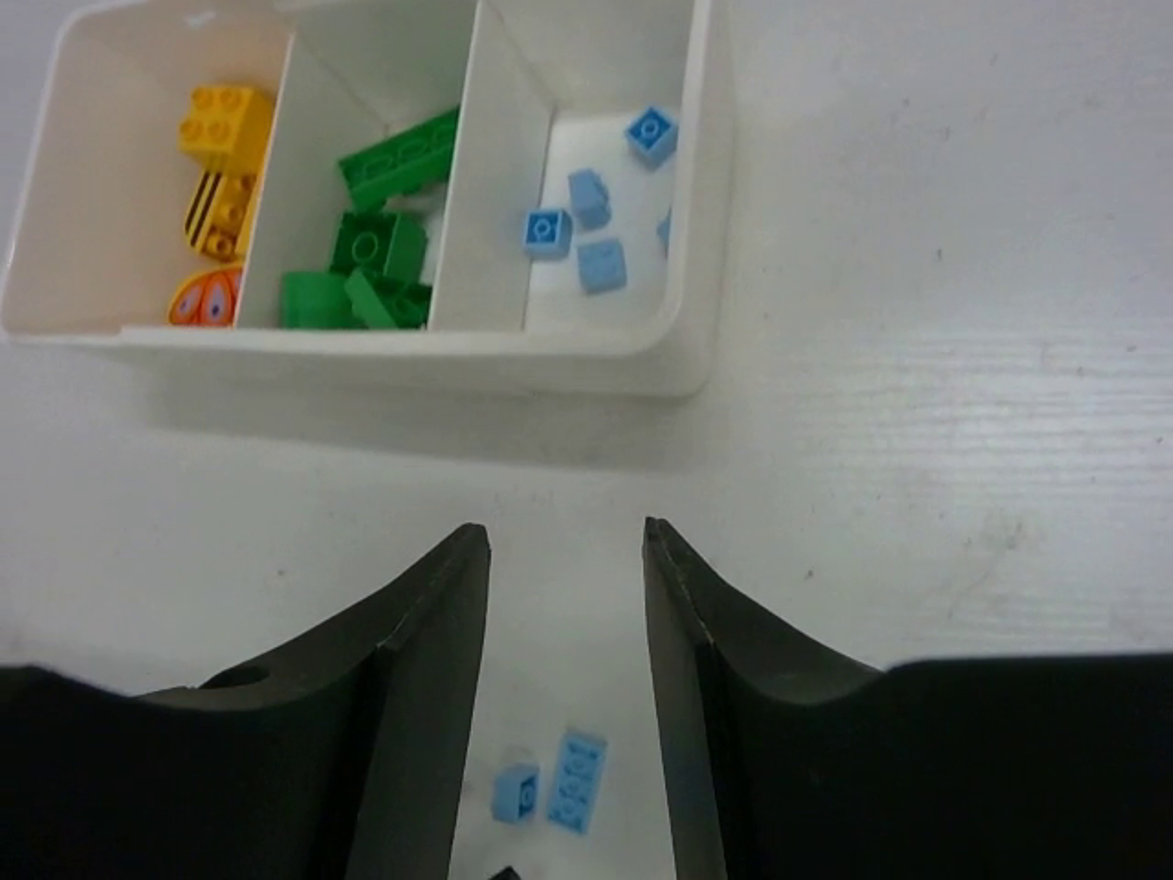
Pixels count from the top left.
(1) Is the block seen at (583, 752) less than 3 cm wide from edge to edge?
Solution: Yes.
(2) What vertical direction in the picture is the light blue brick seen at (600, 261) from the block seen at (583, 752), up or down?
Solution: Up.
